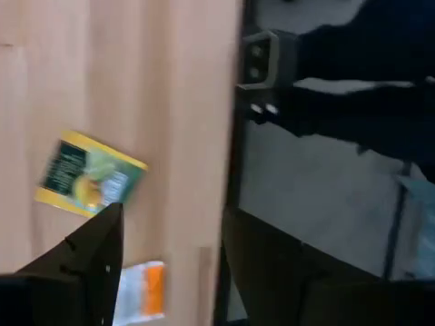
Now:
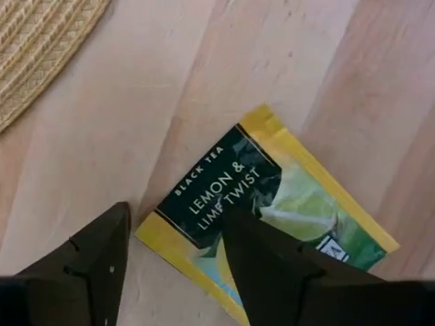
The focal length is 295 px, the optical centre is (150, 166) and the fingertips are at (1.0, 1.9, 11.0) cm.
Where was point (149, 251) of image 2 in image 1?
[47, 205]
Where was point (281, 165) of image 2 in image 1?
[84, 150]
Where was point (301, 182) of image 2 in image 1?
[95, 153]
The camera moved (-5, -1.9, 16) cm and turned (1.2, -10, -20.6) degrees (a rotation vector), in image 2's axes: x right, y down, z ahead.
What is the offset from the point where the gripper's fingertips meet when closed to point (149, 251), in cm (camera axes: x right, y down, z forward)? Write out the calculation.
Same point in image 1: (47, 205)
Lens distortion: small
With the camera's turn undone = (47, 205) rotated by (-1.2, 10, 20.6) degrees = (93, 181)
Disparity in y = 181 − 251 = -70 px
Pixels from centre = 181 − 166 = 15 px
Depth = (focal length × move down − pixels from centre × move ahead) / disparity = (295 × (-1.9) − 15 × 16) / (-70) = (-560.5 − 240) / (-70) = -800.5 / (-70) = 11.4 cm
Right of the camera = (x − centre x) × depth / focal length = (149 − 150) × 11.4 / 295 = 0.0 cm
Down from the camera = (y − centre y) × depth / focal length = (251 − 166) × 11.4 / 295 = 3.3 cm
From the fingertips = (right, down, depth) − fingertips = (0.0, 3.3, 11.4) − (1.0, 1.9, 11.0) = (-1.0, 1.4, 0.4) cm
If I closed now, would that point be between the fingertips? maybe
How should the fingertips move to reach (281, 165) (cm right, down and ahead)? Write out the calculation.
Same point in image 1: (84, 150)
Lens distortion: small
With the camera's turn undone = (84, 150) rotated by (-1.2, 10, 20.6) degrees = (144, 144)
Disparity in x = 144 − 281 = -137 px
Pixels from centre = 144 − 150 = -6 px
Depth = (focal length × move right − pixels from centre × move ahead) / disparity = (295 × (-5) − (-6) × 16) / (-137) = (-1475 − (-96)) / (-137) = -1379 / (-137) = 10.1 cm
Right of the camera = (x − centre x) × depth / focal length = (281 − 150) × 10.1 / 295 = 4.5 cm
Down from the camera = (y − centre y) × depth / focal length = (165 − 166) × 10.1 / 295 = 0.0 cm
From the fingertips = (right, down, depth) − fingertips = (4.5, 0.0, 10.1) − (1.0, 1.9, 11.0) = (3.5, -1.9, -0.9) cm
If I closed now, would that point be between the fingertips? no
